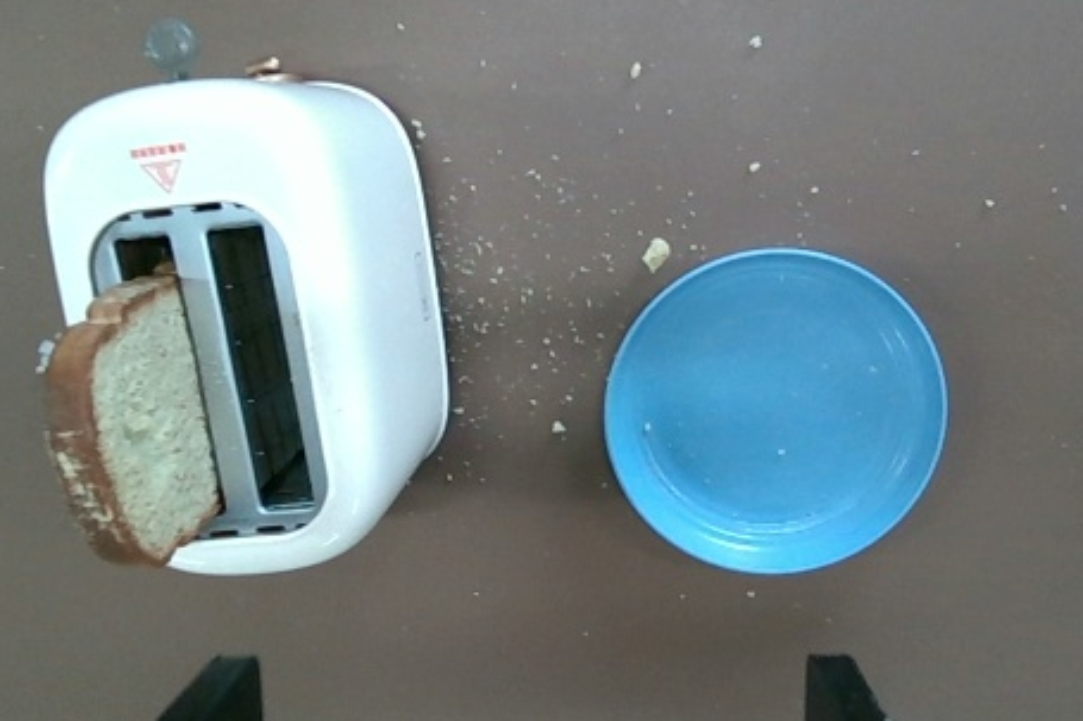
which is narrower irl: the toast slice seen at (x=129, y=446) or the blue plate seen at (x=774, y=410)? The toast slice.
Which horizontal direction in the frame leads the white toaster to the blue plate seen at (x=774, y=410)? Right.
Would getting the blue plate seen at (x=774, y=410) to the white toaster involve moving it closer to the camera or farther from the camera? Closer.
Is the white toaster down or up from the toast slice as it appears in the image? Up.
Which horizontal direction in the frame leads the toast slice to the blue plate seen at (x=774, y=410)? Right.
